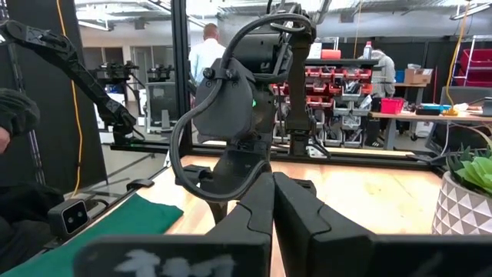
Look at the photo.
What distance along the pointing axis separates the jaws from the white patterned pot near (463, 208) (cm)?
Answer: 15.0 cm
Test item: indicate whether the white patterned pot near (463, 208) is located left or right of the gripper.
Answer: Right
